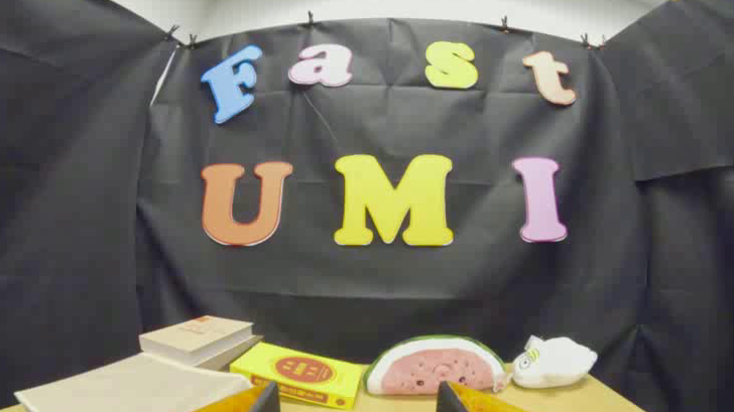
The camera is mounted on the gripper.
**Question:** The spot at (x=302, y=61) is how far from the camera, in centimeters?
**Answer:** I'd estimate 116.2 cm.

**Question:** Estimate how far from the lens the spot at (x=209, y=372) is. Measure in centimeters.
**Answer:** I'd say 34.4 cm.

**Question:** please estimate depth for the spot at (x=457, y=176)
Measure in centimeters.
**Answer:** 100.0 cm.

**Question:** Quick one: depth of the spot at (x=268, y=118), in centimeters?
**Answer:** Estimated at 112.7 cm.

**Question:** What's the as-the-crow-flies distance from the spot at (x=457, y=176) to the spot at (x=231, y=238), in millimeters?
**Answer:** My estimate is 769 mm.

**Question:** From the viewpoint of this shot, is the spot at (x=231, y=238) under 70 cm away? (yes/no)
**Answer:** no

